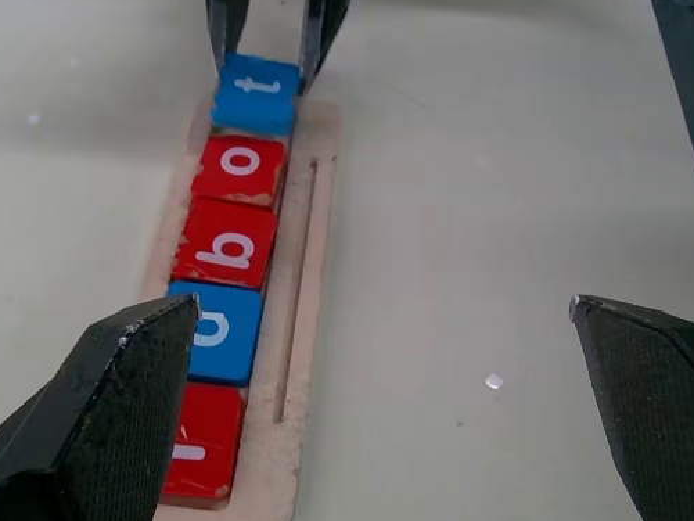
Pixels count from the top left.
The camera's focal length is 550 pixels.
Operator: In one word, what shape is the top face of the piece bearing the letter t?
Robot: Square
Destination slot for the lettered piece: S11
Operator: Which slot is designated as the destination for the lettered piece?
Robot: Slot S11
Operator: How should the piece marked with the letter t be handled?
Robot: Grip it gently by its sides.
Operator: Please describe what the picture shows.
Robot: Red and blue pieces marked with white letters are lined up in a pale, narrow holder on a light surface, with dark gripper fingers visible at the edges.
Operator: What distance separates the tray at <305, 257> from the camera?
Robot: about 18.7 centimeters
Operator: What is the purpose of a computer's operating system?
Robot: It manages the computer's hardware and allows programs to run.
